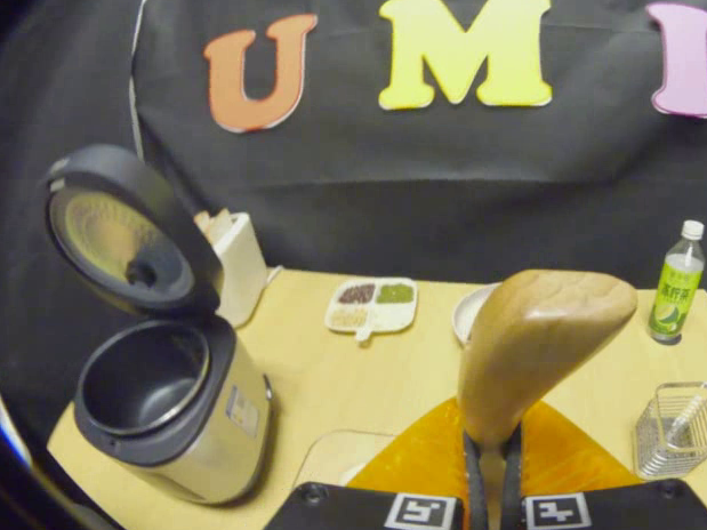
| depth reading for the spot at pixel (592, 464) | 7.2 centimeters |
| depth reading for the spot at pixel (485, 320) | 8.3 centimeters |
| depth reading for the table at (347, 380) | 51.6 centimeters |
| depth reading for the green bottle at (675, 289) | 36.0 centimeters |
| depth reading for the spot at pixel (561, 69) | 54.2 centimeters |
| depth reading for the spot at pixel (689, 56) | 38.4 centimeters |
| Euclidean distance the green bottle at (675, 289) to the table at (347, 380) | 50.1 centimeters |
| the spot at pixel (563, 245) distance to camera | 70.0 centimeters |
